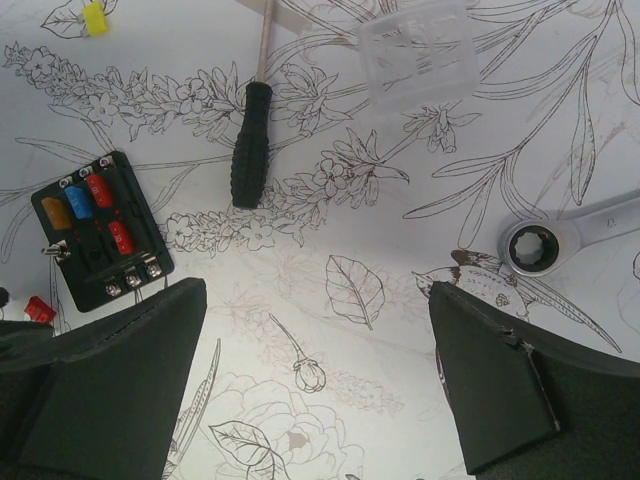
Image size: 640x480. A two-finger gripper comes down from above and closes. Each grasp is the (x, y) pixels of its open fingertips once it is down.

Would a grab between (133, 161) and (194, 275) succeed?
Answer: No

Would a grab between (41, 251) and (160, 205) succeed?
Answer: Yes

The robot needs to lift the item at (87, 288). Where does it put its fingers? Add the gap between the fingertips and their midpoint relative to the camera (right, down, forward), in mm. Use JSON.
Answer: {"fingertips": [[43, 259], [158, 202]], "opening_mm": 88, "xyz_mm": [-141, -7, 246]}

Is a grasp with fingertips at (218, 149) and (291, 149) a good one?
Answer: Yes

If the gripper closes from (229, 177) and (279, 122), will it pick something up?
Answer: No

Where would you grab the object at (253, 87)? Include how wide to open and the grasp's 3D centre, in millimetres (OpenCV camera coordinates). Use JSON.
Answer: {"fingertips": [[222, 147], [287, 150]], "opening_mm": 41, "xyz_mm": [-41, -56, 237]}

